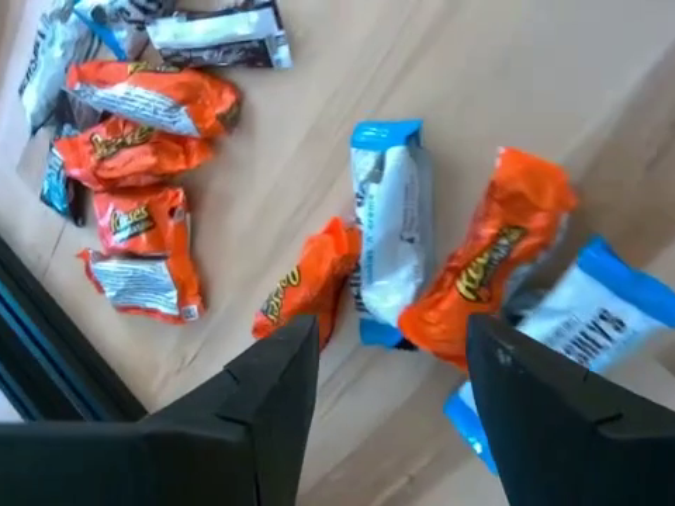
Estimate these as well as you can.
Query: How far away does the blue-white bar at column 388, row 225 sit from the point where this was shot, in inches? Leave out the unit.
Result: 6.7
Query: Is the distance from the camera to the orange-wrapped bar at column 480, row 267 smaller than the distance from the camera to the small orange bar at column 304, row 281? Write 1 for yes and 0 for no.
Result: 1
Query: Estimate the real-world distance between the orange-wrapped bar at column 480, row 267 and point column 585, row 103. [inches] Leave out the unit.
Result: 2.6
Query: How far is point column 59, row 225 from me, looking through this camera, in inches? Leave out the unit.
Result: 11.4
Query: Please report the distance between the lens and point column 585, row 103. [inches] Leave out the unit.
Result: 5.8
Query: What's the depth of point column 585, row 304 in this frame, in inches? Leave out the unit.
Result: 5.4
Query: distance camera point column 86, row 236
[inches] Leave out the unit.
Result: 11.0
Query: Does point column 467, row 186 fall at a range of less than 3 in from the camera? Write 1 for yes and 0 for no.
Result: 0
